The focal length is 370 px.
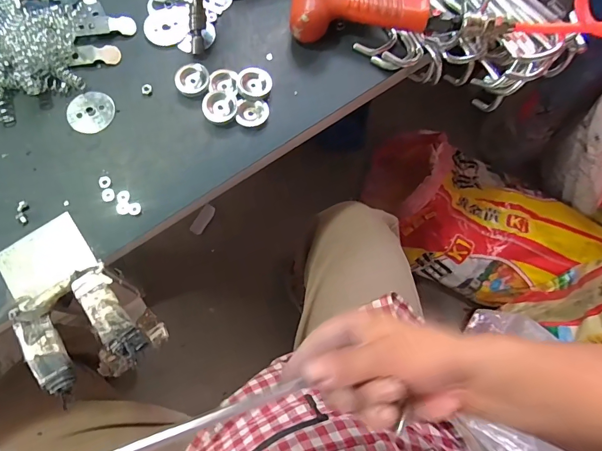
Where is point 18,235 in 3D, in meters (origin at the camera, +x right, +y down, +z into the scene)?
(-0.255, 0.009, 0.305)

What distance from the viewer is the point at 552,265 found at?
0.901 meters

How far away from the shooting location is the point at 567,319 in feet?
2.608

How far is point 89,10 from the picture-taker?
373mm

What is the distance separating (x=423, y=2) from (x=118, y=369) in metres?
0.509

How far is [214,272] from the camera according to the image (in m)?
0.896

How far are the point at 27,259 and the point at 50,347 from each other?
0.089 meters

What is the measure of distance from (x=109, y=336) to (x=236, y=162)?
193 millimetres

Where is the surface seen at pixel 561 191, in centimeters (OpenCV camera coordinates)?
(65.7, -9.2, 107.3)

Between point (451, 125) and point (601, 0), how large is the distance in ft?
1.589

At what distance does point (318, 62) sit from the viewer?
1.349 feet

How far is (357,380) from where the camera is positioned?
0.247 meters

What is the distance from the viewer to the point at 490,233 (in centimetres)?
88.5

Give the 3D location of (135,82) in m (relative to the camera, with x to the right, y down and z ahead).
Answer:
(-0.174, -0.149, 0.363)

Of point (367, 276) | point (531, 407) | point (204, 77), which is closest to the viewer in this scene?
point (531, 407)

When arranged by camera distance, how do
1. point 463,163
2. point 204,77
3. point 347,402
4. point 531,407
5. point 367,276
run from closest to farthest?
1. point 347,402
2. point 531,407
3. point 204,77
4. point 367,276
5. point 463,163

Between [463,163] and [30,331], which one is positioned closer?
[30,331]

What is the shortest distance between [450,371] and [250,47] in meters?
0.355

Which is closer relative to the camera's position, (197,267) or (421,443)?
(421,443)

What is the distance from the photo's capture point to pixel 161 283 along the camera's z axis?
2.702ft

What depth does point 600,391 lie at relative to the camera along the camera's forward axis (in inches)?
11.50

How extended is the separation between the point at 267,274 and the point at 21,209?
66.8 cm

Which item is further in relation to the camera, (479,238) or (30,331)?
(479,238)
